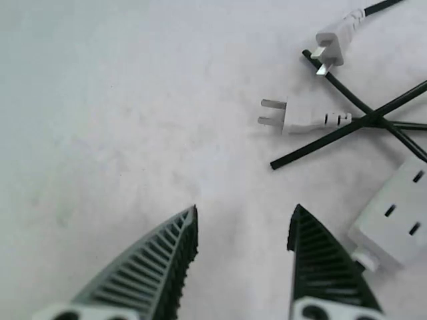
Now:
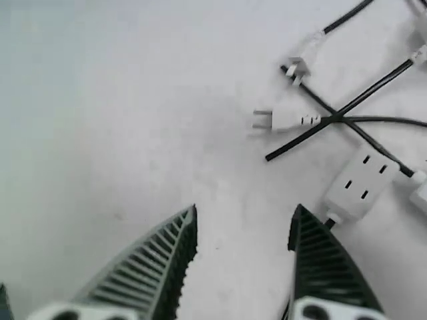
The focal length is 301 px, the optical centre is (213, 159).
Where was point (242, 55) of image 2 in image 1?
[255, 37]
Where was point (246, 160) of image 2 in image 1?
[244, 164]
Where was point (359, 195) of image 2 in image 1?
[405, 229]
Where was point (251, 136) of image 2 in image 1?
[254, 134]
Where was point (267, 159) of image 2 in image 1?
[273, 167]
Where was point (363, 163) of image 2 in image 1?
[414, 181]
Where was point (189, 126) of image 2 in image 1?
[175, 115]
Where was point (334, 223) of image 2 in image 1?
[364, 269]
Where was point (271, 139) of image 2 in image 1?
[281, 141]
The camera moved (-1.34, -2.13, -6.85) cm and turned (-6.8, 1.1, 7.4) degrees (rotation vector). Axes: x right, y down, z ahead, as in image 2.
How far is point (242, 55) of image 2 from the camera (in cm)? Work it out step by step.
In image 1: (255, 37)
Lens distortion: small
Without the rotation = (255, 37) rotated by (6.8, -1.1, -7.4) degrees = (232, -11)
Shift in y = -11 - 55 = -66 px
Pixels from centre = -11 - 159 = -170 px
Depth = (focal length × move down - pixels from centre × move ahead) / shift = (301 × (-2.13) - (-170) × (-6.85)) / (-66) = (-641.13 - 1164.5) / (-66) = -1805.63 / (-66) = 27.4 cm
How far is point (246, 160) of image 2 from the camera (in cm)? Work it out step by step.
In image 1: (244, 164)
Lens distortion: small
Without the rotation = (244, 164) rotated by (6.8, -1.1, -7.4) degrees = (236, 125)
Shift in y = 125 - 160 = -35 px
Pixels from centre = 125 - 159 = -34 px
Depth = (focal length × move down - pixels from centre × move ahead) / shift = (301 × (-2.13) - (-34) × (-6.85)) / (-35) = (-641.13 - 232.9) / (-35) = -874.03 / (-35) = 25.0 cm
